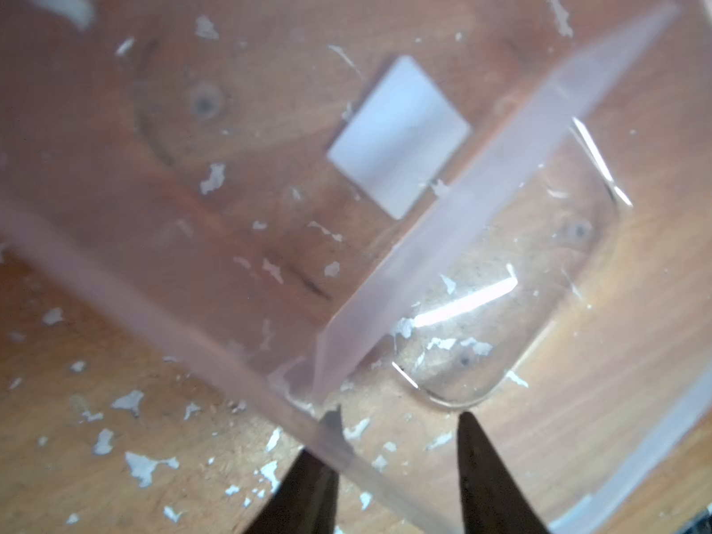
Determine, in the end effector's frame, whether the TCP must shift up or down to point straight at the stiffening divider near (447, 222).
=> Up.
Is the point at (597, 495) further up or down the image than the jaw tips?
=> Down.
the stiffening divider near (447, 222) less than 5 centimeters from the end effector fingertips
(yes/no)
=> No.
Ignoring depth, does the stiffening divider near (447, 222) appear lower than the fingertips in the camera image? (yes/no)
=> No.
